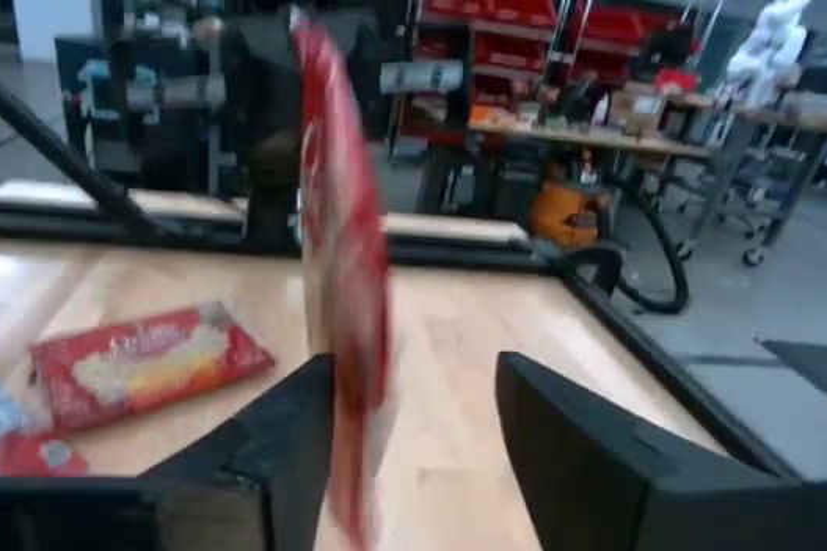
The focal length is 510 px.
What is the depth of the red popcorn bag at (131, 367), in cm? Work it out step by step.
Actual size ~ 14.4 cm
Endpoints: (43, 390), (250, 337)
Size in the image = sqrt((250 - 43)**2 + (390 - 337)**2) = 214 px
Distance = focal length * actual size / size in the image = 510 * 14.4 / 214 = 34.3 cm
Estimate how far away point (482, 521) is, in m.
0.30
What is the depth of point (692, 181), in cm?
356.5
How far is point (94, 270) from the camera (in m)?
0.49
